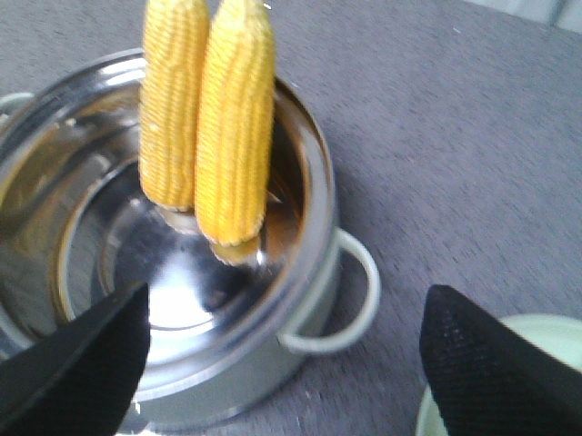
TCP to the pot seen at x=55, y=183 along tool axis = 21 centimeters
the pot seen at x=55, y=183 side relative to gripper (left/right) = left
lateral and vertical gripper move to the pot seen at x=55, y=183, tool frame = left 16 centimeters, then down 3 centimeters
